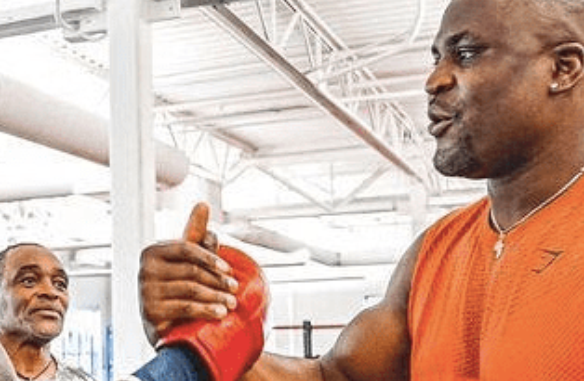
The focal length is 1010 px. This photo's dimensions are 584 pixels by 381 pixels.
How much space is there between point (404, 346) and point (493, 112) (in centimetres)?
44

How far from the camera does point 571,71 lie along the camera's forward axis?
1.56 metres

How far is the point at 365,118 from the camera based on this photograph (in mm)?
9550

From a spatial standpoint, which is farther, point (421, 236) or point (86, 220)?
point (86, 220)

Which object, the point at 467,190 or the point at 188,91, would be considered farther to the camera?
the point at 467,190

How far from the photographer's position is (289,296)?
18.9m

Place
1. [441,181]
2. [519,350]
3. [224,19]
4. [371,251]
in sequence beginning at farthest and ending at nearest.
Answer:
[371,251]
[441,181]
[224,19]
[519,350]

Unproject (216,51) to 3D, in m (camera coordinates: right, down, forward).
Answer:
(-0.60, -1.10, 8.02)

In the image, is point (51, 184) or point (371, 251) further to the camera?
point (371, 251)

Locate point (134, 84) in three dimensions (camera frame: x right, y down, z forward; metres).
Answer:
(-0.69, -0.46, 4.41)

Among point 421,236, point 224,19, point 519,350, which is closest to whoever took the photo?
point 519,350

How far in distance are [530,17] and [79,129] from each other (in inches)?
200

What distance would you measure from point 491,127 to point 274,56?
493 cm

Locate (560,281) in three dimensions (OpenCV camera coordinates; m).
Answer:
(0.35, 0.12, 1.37)

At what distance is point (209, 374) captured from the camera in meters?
1.58

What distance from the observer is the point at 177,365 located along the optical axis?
1.57 m

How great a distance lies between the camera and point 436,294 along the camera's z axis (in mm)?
1603

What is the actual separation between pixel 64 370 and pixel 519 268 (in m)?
1.77

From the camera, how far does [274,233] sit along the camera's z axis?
12.4 m

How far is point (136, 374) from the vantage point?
1.58 m

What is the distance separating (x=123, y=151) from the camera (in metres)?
4.43

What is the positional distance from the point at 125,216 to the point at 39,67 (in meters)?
3.95

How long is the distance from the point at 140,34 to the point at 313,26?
10.3ft
